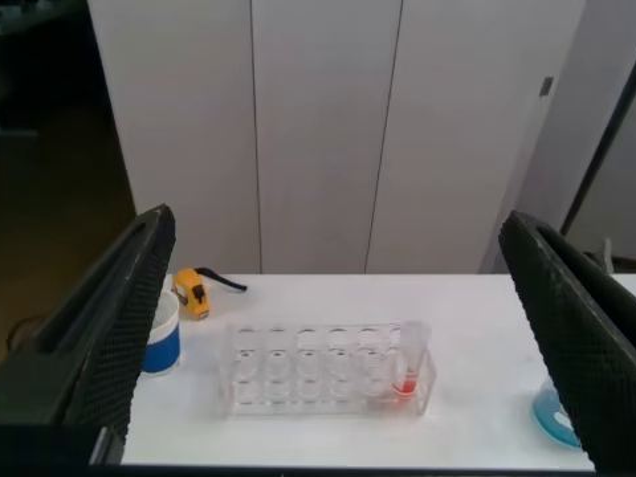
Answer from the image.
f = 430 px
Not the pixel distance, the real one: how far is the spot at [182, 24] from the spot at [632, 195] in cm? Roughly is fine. 168 centimeters.
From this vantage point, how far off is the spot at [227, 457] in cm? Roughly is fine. 45 centimeters.
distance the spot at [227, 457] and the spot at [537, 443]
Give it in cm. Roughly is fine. 34 centimeters.
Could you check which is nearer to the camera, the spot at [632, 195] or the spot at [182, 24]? The spot at [182, 24].
